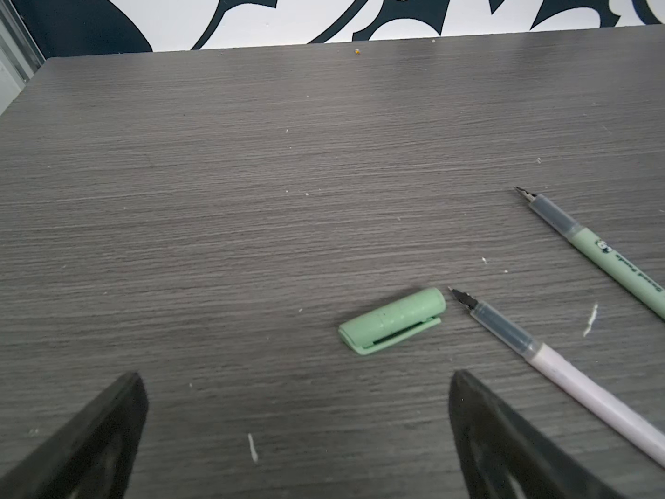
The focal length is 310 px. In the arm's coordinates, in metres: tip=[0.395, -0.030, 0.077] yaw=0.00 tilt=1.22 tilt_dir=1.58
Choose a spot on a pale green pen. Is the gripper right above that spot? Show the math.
Pale green pen: pixel (580, 235)
Going straight down, the gripper lands at: (293, 438)
Error right in the image: about 0.178 m
Error up in the image: about 0.093 m
Image right, in the arm's axes = (cos(yaw), sin(yaw)) = (cos(0.00), sin(0.00)) = (1.000, 0.000)
Image up, in the arm's axes = (-sin(yaw), cos(yaw)) = (0.000, 1.000)
Move = error right * image right + error up * image up = 0.178 * (1.000, 0.000) + 0.093 * (0.000, 1.000) = (0.178, 0.093) m
Goal = tip + move = (0.395, -0.030) + (0.178, 0.093) = (0.573, 0.063) m
Distance to move = sqrt(0.178^2 + 0.093^2) = 0.201 m
Lined up (within 0.02 m)? 0.201 >= 0.02, so no
